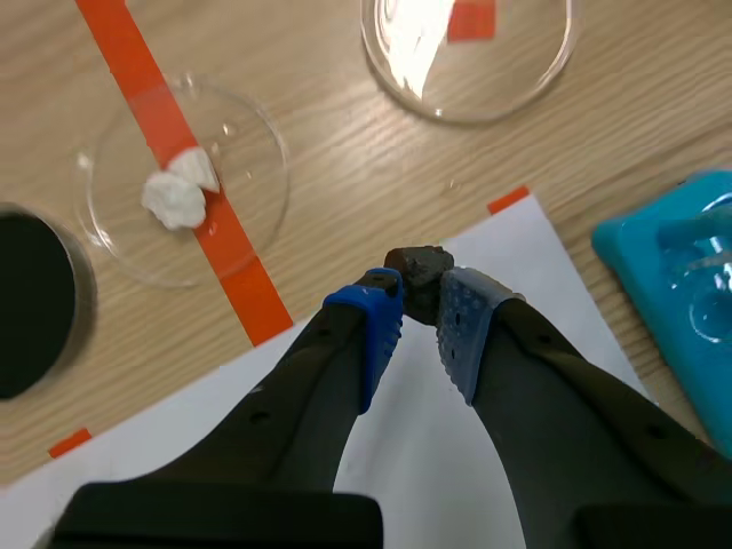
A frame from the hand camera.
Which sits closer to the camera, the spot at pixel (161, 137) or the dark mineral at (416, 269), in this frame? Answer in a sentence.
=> The closer one is the dark mineral at (416, 269).
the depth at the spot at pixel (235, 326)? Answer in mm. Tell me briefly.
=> 192 mm.
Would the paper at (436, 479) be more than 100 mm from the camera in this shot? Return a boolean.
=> True
